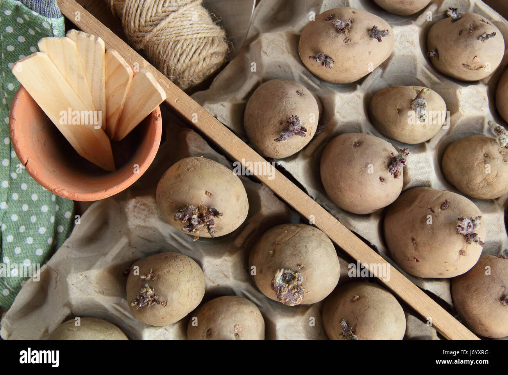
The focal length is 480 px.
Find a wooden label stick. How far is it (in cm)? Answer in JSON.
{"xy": [64, 109], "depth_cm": 23.6}
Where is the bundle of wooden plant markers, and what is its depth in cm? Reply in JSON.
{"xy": [88, 92], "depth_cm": 23.4}
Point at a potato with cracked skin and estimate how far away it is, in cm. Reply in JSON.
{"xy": [433, 232], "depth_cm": 28.4}
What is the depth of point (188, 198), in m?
0.257
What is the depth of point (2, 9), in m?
0.276
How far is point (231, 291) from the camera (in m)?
0.297
